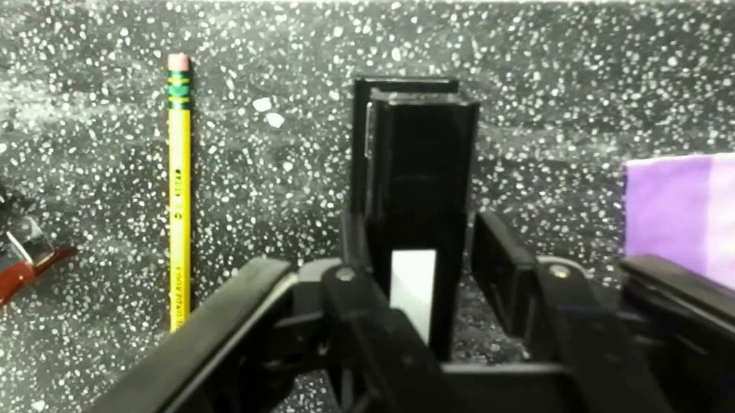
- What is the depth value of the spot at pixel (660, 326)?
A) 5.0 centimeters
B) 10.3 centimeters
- B
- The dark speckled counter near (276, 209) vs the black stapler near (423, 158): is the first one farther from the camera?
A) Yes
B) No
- A
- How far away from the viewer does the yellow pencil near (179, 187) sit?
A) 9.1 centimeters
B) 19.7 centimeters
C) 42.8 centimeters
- B
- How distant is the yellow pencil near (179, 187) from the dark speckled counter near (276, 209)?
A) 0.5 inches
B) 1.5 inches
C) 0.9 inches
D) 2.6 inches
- B
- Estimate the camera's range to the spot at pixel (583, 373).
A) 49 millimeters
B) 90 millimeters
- B
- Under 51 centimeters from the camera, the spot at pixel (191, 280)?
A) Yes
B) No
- A
